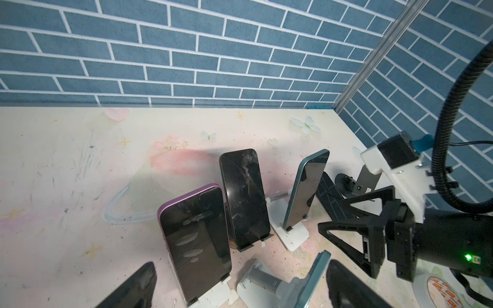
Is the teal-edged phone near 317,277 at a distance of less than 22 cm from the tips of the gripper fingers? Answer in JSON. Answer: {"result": true}
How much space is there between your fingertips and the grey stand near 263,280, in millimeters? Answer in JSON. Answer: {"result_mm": 202}
